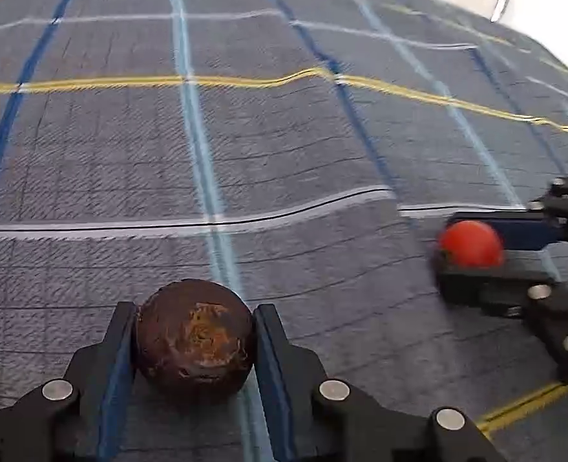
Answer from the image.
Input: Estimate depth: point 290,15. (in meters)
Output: approximately 0.332 meters
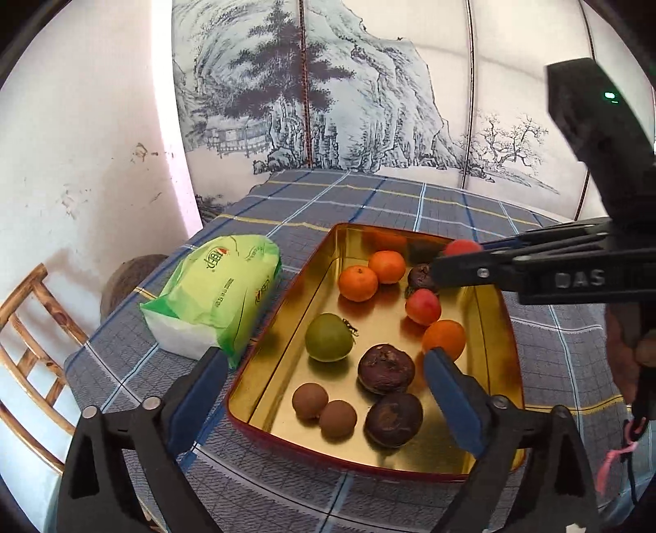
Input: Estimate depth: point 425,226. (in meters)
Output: approximately 0.393 meters
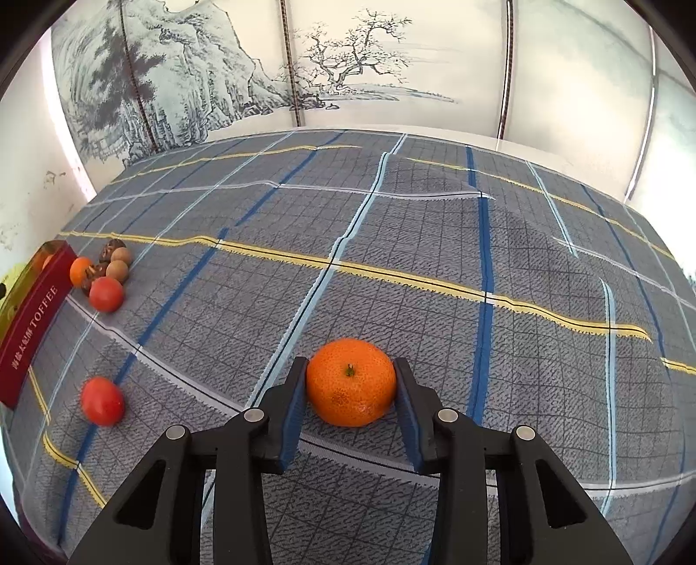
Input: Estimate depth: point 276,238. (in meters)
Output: approximately 0.209 meters
